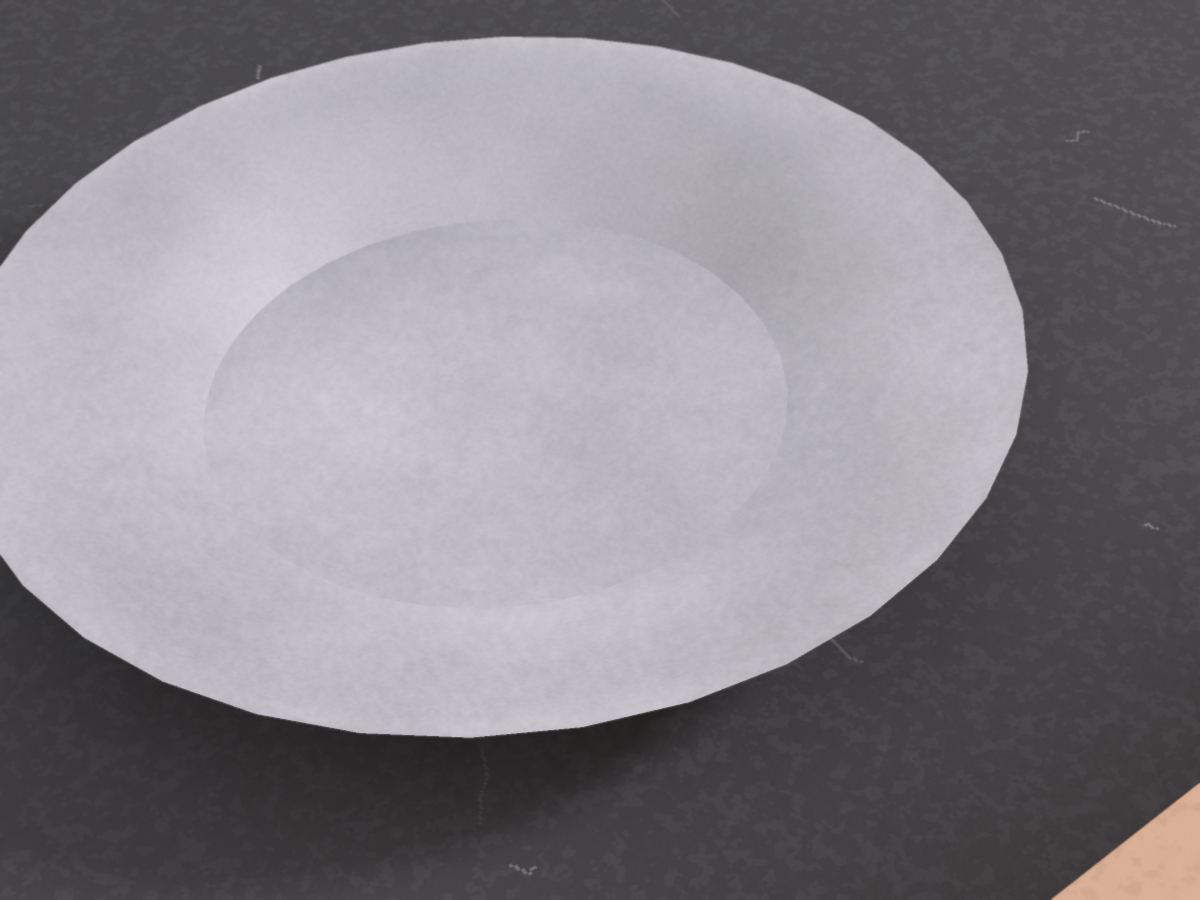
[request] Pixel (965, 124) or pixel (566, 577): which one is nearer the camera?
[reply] pixel (566, 577)
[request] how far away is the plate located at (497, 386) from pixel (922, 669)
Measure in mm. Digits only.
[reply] 86
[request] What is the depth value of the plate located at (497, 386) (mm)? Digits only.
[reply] 364
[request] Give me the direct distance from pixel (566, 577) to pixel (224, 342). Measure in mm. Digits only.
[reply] 80
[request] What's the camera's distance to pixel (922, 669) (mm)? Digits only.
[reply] 322
